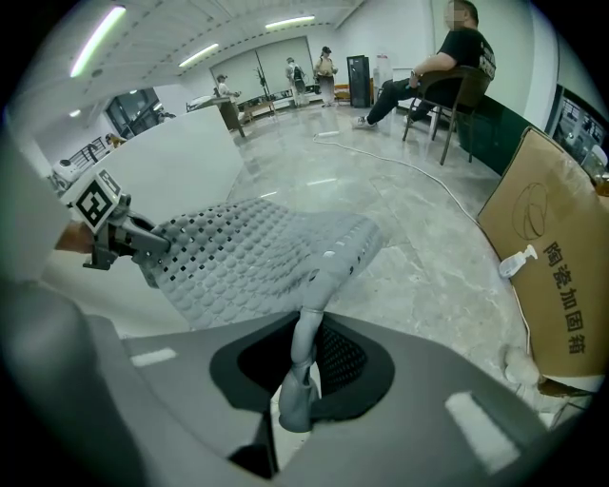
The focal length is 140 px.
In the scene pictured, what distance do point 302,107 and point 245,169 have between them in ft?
14.358

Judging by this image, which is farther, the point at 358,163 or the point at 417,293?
the point at 358,163

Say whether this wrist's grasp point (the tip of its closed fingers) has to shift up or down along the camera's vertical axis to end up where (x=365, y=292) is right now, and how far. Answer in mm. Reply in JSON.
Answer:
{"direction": "down", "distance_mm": 104}

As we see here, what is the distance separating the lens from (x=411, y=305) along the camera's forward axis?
32.8cm

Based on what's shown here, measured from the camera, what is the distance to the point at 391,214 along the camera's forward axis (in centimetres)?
52.5

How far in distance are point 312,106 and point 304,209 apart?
15.215 ft

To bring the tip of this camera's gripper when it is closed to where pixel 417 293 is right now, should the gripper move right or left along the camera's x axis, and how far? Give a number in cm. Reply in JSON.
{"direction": "right", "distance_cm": 33.0}

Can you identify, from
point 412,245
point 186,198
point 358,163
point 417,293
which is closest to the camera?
point 417,293

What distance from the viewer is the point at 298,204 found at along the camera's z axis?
2.191 ft

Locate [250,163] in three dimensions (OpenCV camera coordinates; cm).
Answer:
(-51.5, -68.7, 115.6)

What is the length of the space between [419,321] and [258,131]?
307.4 centimetres

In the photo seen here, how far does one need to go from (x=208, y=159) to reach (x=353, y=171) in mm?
861

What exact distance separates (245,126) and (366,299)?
4.891 metres

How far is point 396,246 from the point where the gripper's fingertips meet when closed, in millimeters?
459

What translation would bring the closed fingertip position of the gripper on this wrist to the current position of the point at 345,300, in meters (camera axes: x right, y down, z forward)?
(0.117, 0.123, 0.274)

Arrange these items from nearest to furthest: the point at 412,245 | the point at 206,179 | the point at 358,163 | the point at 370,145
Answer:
1. the point at 412,245
2. the point at 206,179
3. the point at 358,163
4. the point at 370,145

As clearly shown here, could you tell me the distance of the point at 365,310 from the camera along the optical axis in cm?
35.3

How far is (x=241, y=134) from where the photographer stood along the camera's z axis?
2096 mm

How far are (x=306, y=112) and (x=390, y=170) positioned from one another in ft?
10.009

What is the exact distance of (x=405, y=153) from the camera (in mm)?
802

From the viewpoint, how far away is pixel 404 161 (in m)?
0.744

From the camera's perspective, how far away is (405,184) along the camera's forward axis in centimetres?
61.7

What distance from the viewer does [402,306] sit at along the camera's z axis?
1.096ft

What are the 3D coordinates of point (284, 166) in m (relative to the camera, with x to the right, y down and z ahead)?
(-0.160, -0.512, 0.946)

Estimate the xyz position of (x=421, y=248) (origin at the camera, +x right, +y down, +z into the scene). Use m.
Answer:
(0.394, 0.035, 0.416)

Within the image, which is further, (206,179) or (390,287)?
(206,179)

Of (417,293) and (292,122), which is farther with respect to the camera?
(292,122)
